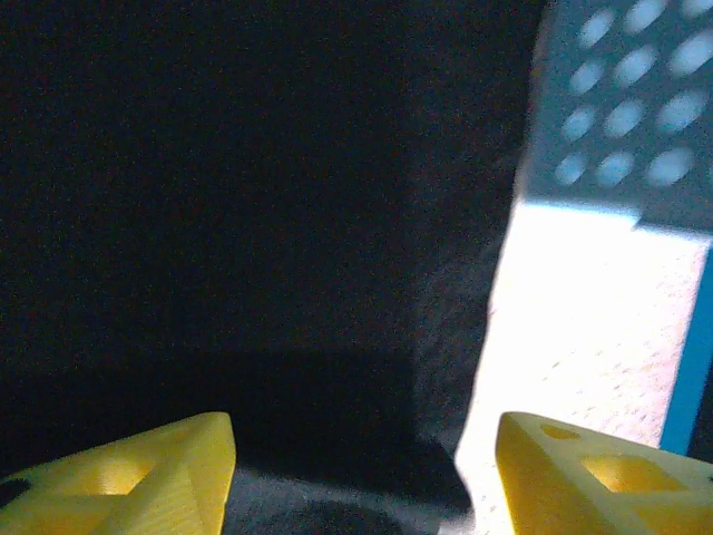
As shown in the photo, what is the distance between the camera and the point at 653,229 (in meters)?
0.122

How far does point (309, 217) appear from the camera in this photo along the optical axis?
0.417 feet

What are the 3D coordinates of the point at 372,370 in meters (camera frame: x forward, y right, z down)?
(0.149, 0.005, 0.034)

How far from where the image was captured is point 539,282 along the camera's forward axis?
0.604 feet

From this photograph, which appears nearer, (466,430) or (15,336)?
(15,336)

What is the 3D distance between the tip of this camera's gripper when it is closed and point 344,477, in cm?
6.1

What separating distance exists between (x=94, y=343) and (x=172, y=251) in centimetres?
2.9

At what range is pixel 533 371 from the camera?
194 mm

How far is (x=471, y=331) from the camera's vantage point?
0.167 m

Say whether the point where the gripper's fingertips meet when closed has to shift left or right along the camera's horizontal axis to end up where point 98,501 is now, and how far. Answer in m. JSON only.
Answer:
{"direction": "left", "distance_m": 0.037}

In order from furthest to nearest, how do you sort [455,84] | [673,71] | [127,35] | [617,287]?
[617,287], [455,84], [673,71], [127,35]

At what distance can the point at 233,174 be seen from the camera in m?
0.114

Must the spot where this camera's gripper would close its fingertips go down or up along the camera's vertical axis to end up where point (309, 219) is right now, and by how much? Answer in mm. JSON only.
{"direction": "up", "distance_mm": 50}

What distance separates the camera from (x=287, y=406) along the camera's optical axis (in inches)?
5.35

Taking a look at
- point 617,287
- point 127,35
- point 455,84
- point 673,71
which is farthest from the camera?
point 617,287

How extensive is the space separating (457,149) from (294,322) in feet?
0.258

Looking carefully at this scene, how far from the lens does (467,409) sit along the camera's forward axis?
175mm

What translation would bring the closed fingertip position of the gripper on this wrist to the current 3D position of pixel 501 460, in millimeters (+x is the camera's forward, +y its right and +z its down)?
(-2, 29, 5)

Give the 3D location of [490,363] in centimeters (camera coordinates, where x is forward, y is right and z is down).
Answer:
(17.9, 5.5, 3.8)

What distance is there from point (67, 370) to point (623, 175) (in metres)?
0.161

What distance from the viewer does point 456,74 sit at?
0.141m

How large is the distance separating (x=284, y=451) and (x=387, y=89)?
116mm

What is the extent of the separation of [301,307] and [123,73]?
0.074 m

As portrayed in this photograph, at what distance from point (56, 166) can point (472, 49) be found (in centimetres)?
12.4

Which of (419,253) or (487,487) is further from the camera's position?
(487,487)

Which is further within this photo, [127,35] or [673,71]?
[673,71]

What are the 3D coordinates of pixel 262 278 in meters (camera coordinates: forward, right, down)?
(0.123, -0.027, 0.002)
